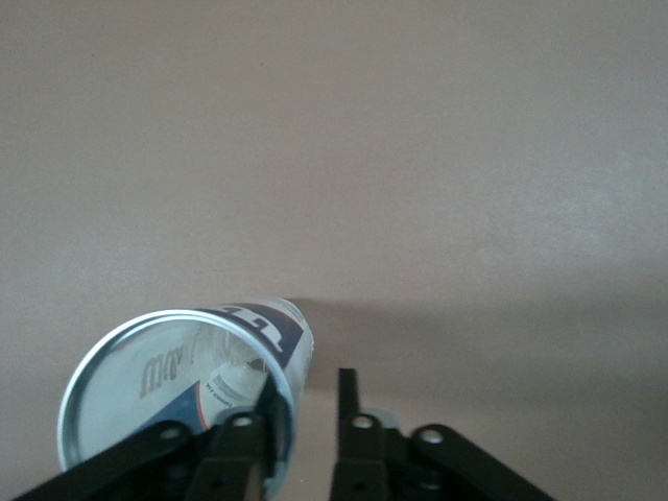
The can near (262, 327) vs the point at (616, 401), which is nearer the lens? Going with the can near (262, 327).
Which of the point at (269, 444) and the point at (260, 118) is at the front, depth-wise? the point at (269, 444)
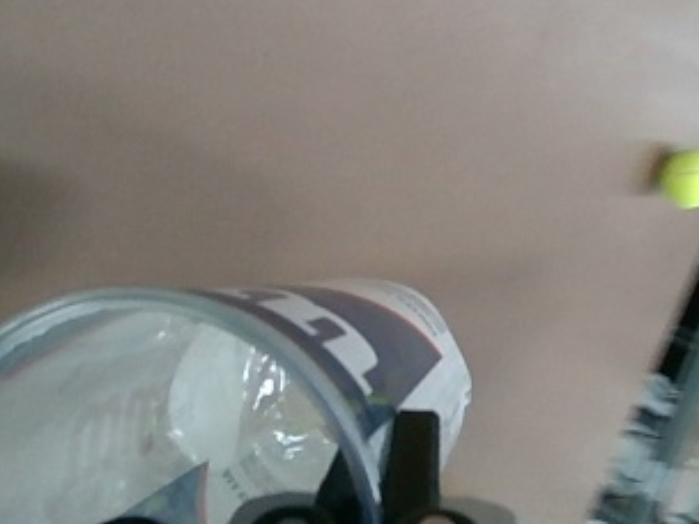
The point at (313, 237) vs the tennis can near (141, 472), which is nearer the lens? Going with the tennis can near (141, 472).
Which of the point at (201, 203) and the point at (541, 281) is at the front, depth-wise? the point at (201, 203)
